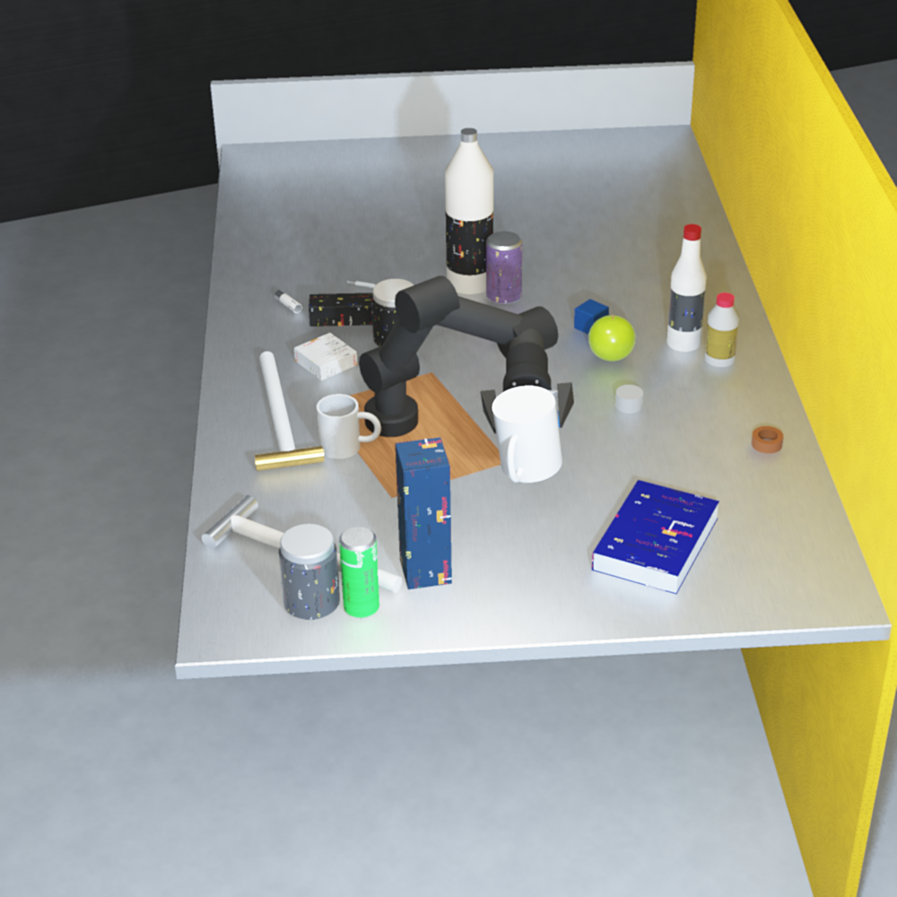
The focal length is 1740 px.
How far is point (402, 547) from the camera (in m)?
2.565
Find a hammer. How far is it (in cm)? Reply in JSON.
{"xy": [282, 426], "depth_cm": 286.1}
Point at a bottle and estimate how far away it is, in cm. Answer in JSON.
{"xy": [687, 294], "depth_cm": 300.3}
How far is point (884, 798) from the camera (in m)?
3.213
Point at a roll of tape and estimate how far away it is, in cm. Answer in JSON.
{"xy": [767, 444], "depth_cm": 281.4}
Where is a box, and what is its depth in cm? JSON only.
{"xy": [424, 512], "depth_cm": 248.5}
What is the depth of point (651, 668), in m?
3.501
